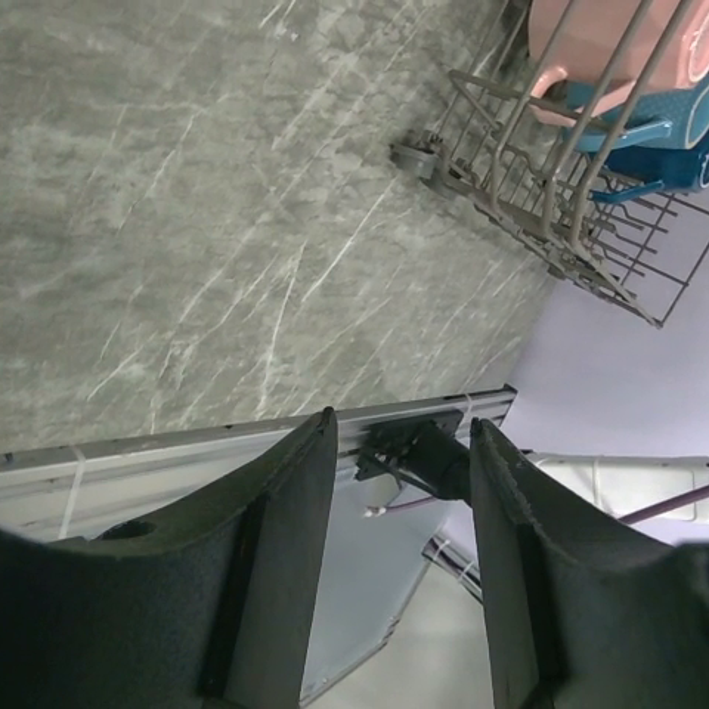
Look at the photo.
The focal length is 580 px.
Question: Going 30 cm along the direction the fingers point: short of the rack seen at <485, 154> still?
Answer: yes

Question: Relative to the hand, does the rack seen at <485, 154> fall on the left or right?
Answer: right

